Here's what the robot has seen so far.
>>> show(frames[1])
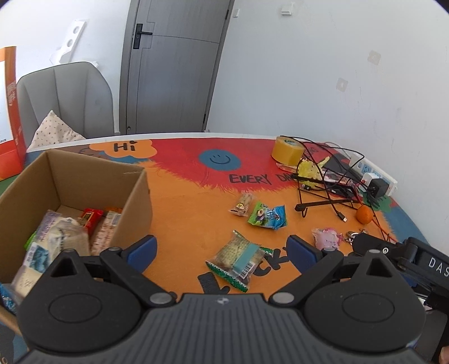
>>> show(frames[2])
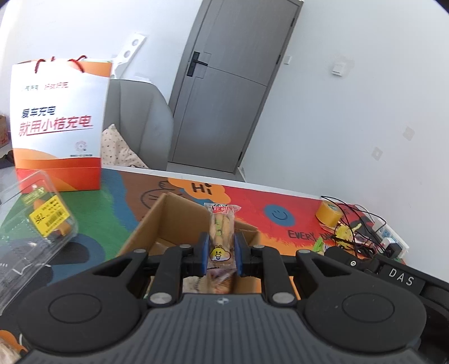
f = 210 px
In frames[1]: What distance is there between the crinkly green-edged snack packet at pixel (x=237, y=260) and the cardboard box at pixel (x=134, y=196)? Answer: My estimate is 14.1 cm.
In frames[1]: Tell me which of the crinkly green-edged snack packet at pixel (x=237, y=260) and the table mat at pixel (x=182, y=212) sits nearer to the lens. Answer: The crinkly green-edged snack packet, by the look of it.
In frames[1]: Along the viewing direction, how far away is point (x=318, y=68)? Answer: About 77.9 cm.
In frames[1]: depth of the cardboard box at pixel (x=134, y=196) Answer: That's 18.6 cm.
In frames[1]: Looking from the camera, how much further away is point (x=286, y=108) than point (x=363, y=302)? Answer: Roughly 97.6 cm farther from the camera.
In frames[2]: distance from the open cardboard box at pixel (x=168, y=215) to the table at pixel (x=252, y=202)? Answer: ~29.6 cm
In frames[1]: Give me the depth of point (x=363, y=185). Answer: About 45.5 cm.
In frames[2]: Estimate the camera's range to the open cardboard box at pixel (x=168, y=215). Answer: 31.5 cm from the camera.
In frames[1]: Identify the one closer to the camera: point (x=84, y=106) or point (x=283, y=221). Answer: Point (x=283, y=221).
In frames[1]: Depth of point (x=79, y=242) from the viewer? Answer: Depth: 16.5 cm.
